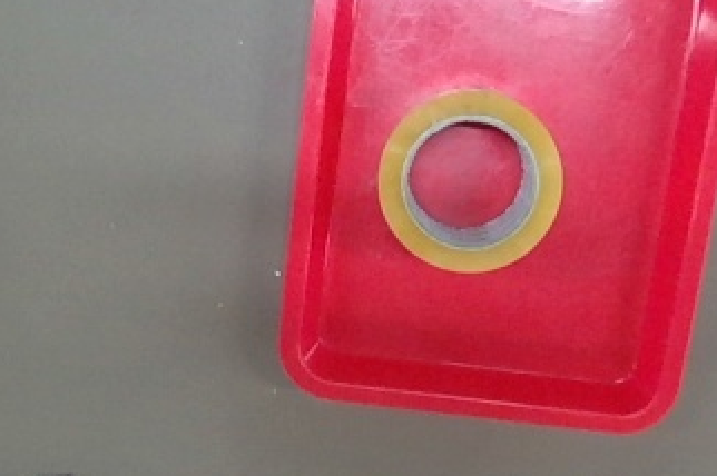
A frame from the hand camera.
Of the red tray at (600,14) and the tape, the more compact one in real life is the tape.
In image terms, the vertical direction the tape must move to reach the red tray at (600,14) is up.
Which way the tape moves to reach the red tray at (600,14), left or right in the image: right.
